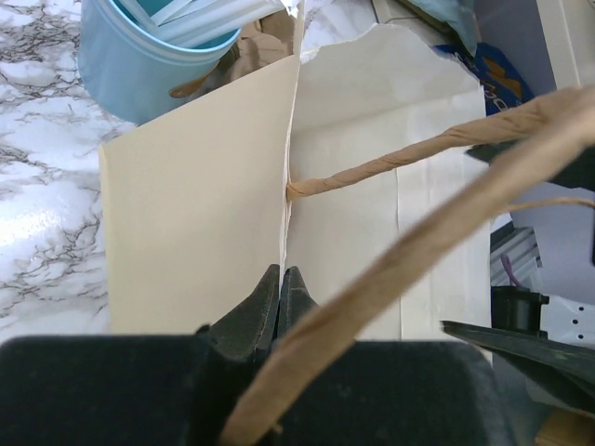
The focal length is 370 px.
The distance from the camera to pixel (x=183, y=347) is 3.6 cm.
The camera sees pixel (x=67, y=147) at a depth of 33.3 cm.
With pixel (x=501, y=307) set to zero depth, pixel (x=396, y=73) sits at -28.7 cm.
